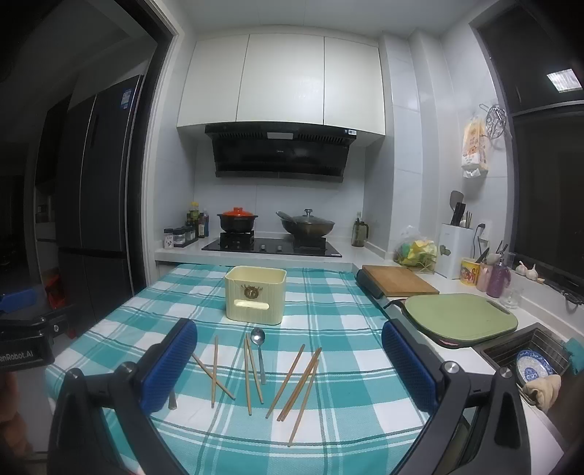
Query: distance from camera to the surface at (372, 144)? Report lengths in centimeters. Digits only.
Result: 132.4
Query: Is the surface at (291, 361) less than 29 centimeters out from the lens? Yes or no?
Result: No
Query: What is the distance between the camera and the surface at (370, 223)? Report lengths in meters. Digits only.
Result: 1.409
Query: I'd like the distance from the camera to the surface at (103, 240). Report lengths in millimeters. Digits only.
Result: 963
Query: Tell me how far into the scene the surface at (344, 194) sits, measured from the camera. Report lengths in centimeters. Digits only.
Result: 154.8
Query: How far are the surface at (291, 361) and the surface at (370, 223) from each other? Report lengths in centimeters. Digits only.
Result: 118.2
